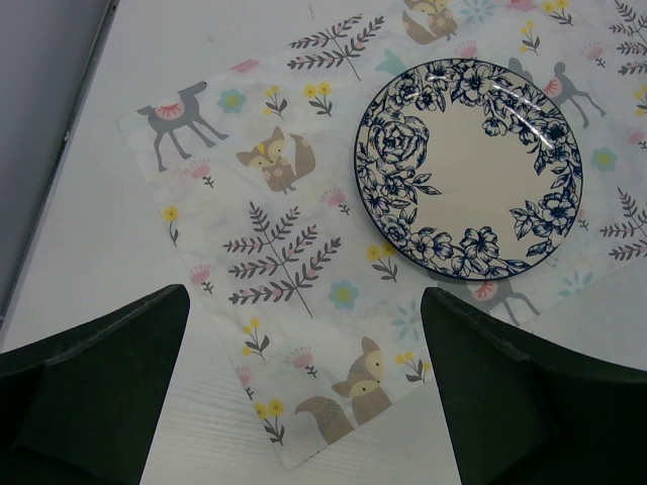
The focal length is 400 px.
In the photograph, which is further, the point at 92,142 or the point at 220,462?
the point at 92,142

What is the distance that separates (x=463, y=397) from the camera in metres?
0.109

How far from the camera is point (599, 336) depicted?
36.2 cm

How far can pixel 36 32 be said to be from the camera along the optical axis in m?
0.358

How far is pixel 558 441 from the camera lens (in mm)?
67

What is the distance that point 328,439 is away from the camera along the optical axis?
1.089ft

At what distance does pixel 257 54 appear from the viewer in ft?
1.282

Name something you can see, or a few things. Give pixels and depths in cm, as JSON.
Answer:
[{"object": "round blue-flowered plate", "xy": [468, 168], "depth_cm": 37.7}]

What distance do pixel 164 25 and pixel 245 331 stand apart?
0.314 meters

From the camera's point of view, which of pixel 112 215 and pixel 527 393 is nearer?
pixel 527 393

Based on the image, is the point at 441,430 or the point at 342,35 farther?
the point at 342,35

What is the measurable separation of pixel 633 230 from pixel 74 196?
0.531m

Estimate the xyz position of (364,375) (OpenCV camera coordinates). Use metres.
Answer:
(0.039, 0.110, 0.342)

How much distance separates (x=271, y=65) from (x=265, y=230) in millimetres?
169

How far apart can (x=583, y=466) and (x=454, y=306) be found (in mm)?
59

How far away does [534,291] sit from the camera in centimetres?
36.3

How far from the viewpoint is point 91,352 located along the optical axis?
0.085m

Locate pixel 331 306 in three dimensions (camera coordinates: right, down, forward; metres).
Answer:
(0.011, 0.051, 0.350)
